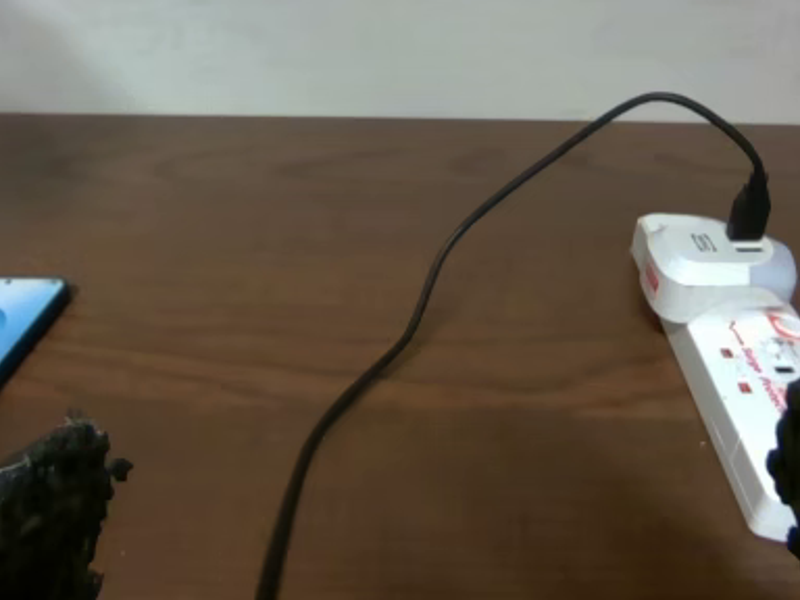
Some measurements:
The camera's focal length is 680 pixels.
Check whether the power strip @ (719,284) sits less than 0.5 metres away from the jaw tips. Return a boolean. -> true
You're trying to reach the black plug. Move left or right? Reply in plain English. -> Right, no doubt.
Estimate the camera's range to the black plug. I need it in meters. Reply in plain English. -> Close to 0.331 metres.
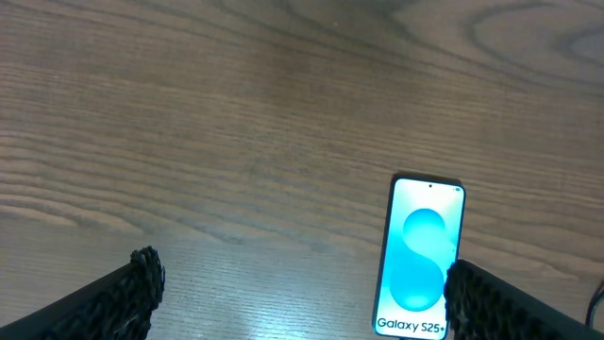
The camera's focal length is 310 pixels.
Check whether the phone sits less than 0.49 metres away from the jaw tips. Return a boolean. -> true
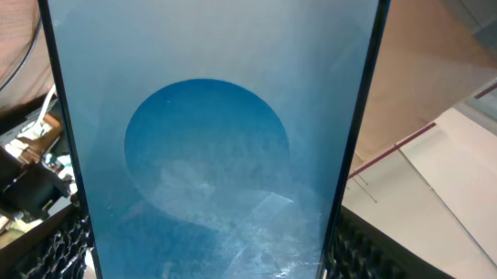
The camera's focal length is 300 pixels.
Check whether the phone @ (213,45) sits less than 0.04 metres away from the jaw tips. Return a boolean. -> false
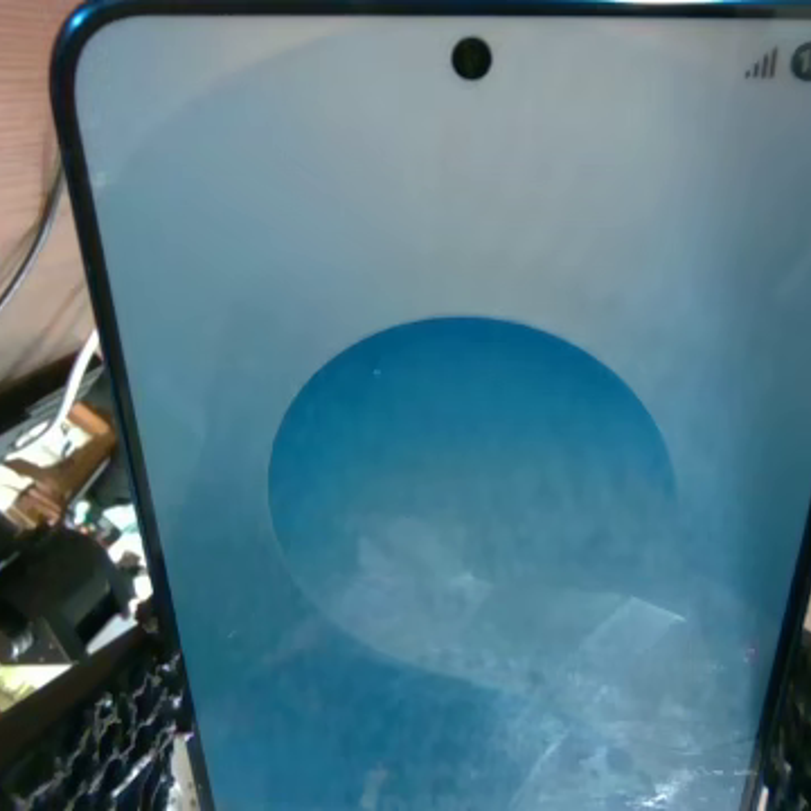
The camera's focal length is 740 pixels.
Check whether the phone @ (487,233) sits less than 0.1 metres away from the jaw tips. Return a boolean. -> true
